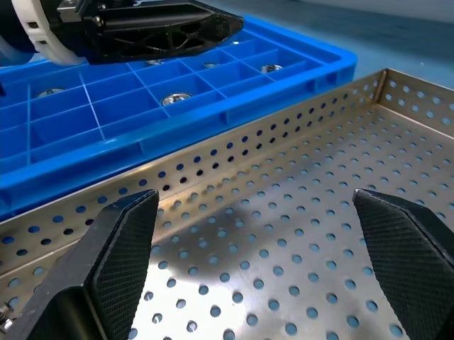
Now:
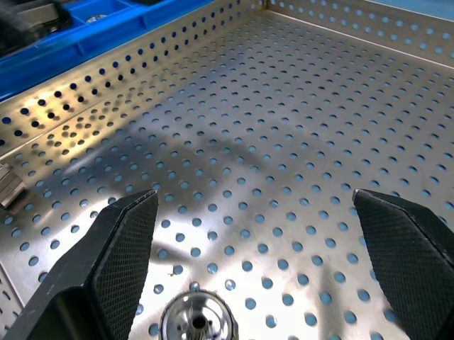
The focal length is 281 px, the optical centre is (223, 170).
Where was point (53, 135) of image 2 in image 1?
hidden
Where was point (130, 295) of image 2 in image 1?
on the gripper
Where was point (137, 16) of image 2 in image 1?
[219, 112]
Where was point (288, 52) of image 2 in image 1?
[413, 175]
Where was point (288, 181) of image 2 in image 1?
out of view
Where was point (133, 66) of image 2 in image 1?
[202, 170]
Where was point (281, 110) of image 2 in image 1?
hidden
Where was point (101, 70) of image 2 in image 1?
[163, 173]
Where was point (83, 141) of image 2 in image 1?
hidden
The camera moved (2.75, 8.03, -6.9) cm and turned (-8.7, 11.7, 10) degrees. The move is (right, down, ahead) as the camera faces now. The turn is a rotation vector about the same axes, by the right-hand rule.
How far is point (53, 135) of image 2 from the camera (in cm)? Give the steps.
Same point in image 1: hidden, so can't triangulate
Depth by eye ≈ 25.4 cm
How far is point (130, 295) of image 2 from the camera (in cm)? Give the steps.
Same point in image 1: it moves with the camera, so can't triangulate
Depth by eye ≈ 7.2 cm
